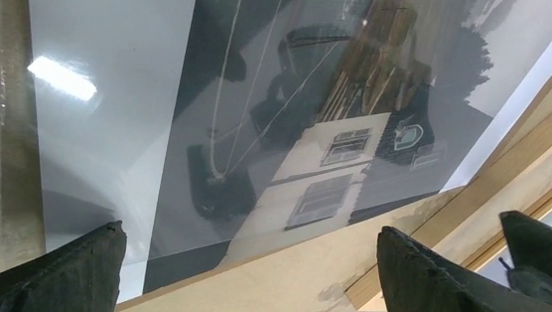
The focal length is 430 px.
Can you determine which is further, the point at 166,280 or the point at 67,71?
the point at 166,280

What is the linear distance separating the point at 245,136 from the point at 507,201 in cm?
45.5

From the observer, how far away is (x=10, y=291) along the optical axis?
3.30 inches

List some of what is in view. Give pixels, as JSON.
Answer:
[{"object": "clear pane", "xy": [14, 40]}]

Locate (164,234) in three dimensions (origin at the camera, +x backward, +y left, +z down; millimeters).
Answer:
(-171, 45, 31)

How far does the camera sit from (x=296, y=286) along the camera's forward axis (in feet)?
1.024

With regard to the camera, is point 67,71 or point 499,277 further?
point 499,277

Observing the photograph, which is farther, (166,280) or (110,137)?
(166,280)

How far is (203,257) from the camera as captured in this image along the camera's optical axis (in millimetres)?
200

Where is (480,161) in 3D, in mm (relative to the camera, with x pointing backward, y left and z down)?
(-315, -151, 4)

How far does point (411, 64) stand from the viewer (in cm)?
18.0

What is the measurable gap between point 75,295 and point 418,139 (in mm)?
187

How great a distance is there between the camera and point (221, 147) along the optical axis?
0.153 meters

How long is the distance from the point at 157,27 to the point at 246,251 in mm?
138

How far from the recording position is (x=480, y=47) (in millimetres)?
202

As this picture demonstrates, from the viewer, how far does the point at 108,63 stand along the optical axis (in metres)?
0.109

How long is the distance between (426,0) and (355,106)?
1.90 inches

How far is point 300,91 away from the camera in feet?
0.507
